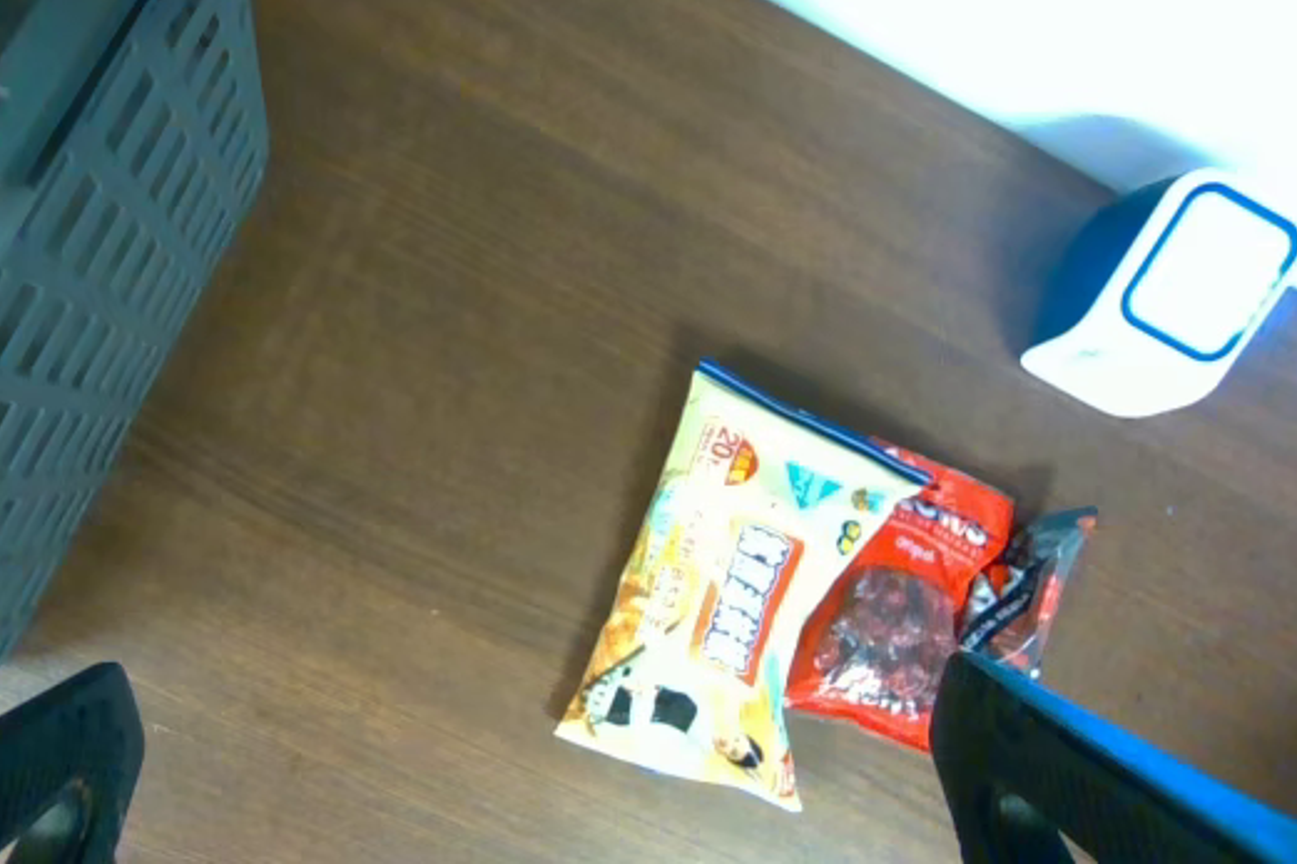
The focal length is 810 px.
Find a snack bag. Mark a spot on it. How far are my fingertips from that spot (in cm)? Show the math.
Where the fingertips would meet: pixel (536, 704), depth ≈ 9.5 cm
Snack bag: pixel (780, 489), depth ≈ 43.3 cm
Forward = object depth - fingertip depth = 43.3 - 9.5 = 33.8 cm
Right of the fingertips ≈ 12.7 cm
Down from the fingertips ≈ 0.4 cm
Straight-line distance = √(forward² + right² + down²) = √(33.8² + 12.7² + 0.4²) = 36.1 cm
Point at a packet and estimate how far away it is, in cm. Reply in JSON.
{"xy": [1014, 603], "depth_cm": 46.4}
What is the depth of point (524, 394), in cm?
46.6
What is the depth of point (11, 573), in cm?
35.2
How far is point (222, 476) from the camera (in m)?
0.441
